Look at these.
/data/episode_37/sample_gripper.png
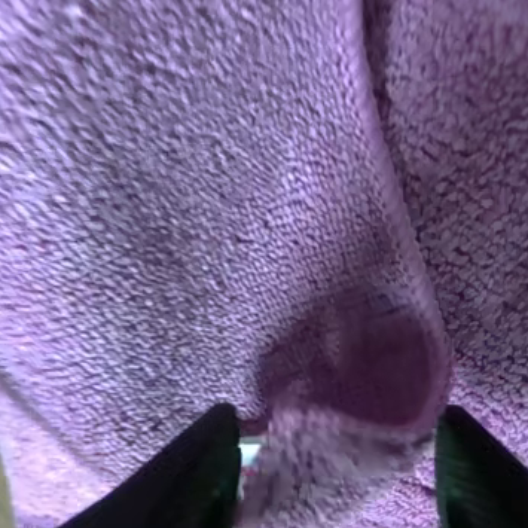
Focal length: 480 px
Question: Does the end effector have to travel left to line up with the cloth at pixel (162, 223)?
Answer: Yes

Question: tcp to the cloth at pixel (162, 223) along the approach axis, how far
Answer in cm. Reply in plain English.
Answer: I'd say 3.2cm.

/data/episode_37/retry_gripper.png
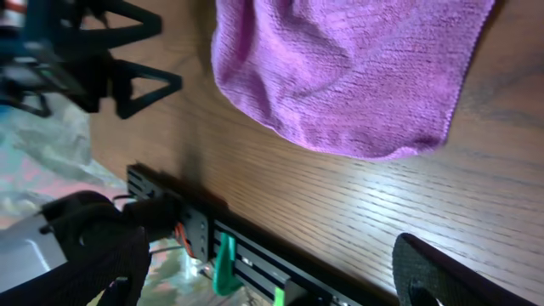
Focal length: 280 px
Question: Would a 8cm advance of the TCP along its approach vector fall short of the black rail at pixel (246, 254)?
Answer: Yes

